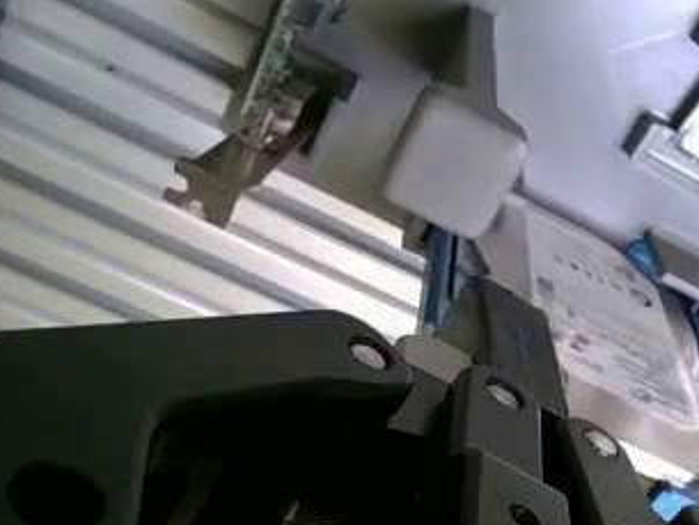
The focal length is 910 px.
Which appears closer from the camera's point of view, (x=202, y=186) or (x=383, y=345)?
(x=383, y=345)

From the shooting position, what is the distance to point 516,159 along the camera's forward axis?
0.712 ft

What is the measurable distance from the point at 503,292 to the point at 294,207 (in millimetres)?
236

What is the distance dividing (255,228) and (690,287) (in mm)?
179

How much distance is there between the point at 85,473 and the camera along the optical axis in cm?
7.3

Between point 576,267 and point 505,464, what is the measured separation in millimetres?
237

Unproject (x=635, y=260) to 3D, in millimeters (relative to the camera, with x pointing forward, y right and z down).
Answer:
(354, 115, -1)

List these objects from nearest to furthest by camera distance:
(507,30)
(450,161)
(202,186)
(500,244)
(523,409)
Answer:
(523,409)
(450,161)
(202,186)
(500,244)
(507,30)

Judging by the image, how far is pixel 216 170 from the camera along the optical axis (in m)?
0.253

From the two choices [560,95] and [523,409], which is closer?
[523,409]

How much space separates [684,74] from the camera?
334mm

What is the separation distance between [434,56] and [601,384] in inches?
5.67

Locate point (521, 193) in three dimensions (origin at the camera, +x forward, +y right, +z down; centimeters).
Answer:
(34.7, 6.6, -2.6)

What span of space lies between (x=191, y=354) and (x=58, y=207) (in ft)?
1.054

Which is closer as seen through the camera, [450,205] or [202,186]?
[450,205]

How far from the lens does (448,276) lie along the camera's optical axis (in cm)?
28.1

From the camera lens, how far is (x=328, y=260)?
1.289ft

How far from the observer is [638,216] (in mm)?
360

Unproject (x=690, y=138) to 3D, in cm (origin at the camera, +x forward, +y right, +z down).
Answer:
(33.3, 12.8, -4.7)

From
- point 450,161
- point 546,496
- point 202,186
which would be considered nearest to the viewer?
point 546,496

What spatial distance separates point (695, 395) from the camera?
0.283 metres

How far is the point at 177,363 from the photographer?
0.302 ft

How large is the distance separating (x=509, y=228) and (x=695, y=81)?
0.091 meters
